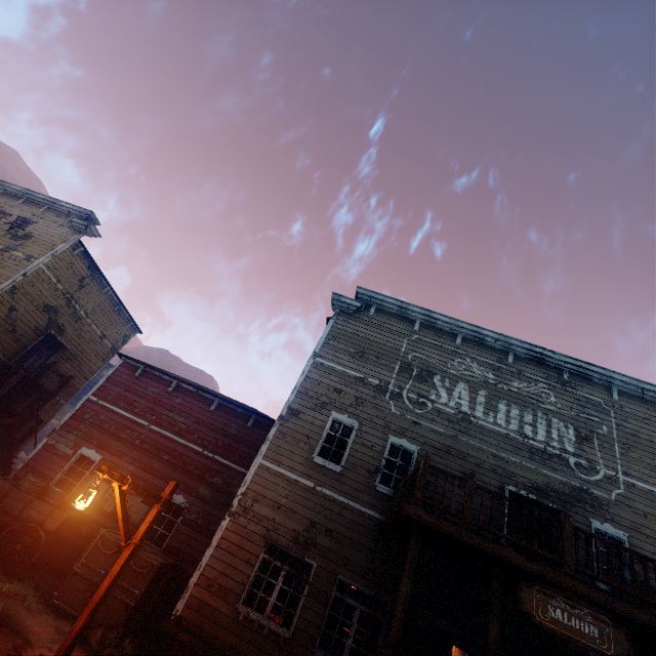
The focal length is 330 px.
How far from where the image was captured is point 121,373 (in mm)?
14602

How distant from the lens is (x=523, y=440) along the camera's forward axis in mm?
10750

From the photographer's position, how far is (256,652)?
7434 millimetres

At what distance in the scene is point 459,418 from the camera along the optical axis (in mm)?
11070

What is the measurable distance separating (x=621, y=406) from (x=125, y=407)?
19031 mm

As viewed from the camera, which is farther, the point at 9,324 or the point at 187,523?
the point at 9,324

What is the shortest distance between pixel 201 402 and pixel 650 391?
56.6 ft

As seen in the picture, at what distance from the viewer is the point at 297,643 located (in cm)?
757

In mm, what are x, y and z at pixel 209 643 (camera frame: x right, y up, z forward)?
(-2699, -7185, 7477)

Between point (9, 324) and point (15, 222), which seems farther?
point (15, 222)

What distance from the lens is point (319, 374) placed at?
38.7 feet

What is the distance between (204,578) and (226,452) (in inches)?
194

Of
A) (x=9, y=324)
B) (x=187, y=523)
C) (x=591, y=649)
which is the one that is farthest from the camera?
(x=9, y=324)

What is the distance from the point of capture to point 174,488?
673 cm

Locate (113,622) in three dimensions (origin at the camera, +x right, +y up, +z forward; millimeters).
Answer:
(-5360, -7356, 8188)

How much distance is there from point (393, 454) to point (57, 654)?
43.1 ft

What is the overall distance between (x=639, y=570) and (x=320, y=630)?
8.58 meters

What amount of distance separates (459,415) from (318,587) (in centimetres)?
658

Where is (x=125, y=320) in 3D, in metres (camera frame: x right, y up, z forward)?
(-13.47, 0.51, 21.83)

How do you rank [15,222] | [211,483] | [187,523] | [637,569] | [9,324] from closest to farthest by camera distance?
[637,569] → [187,523] → [211,483] → [9,324] → [15,222]

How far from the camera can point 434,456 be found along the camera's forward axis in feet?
33.7

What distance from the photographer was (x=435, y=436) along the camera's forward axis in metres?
10.7

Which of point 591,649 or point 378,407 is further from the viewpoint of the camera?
point 378,407
